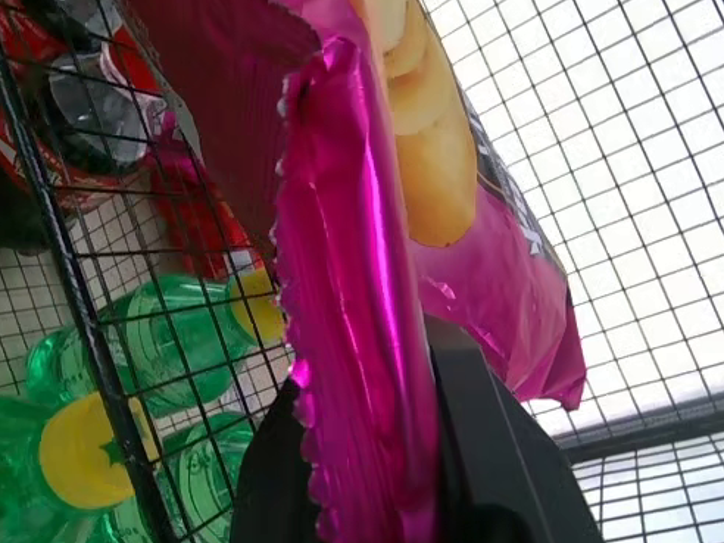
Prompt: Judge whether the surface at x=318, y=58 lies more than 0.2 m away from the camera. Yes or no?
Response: no

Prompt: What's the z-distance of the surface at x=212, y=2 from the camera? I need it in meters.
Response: around 0.086 m

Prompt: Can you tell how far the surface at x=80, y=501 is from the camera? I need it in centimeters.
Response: around 15.3 cm

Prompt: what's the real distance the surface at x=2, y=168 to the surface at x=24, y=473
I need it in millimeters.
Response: around 181 mm

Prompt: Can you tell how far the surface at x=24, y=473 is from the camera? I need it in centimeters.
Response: around 15.0 cm

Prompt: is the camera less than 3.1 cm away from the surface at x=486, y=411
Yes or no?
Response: no

